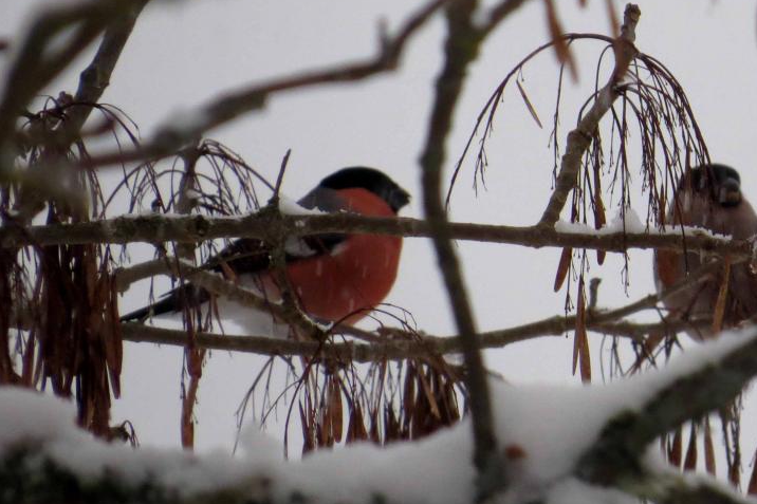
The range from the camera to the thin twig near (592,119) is 36.1 in.
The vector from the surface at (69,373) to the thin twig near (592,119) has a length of 10.1 in.
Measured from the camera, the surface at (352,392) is 33.7 in away.
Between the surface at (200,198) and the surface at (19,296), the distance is 4.4 in.
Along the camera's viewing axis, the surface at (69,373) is 32.2 in out.
